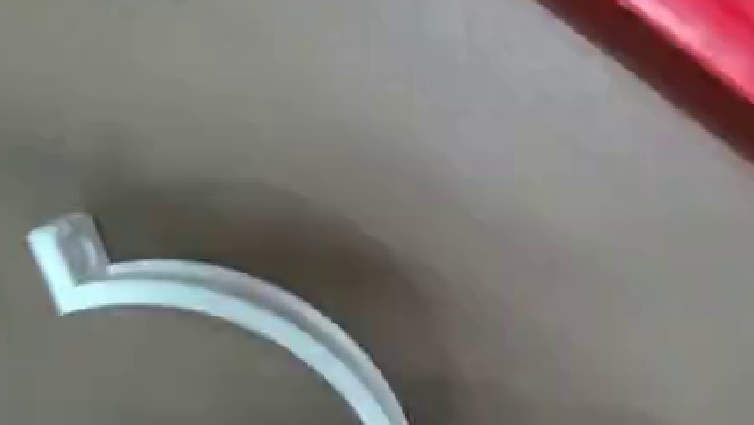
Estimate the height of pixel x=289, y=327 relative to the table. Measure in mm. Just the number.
22

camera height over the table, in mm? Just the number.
207

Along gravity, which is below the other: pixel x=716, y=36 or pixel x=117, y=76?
pixel x=117, y=76

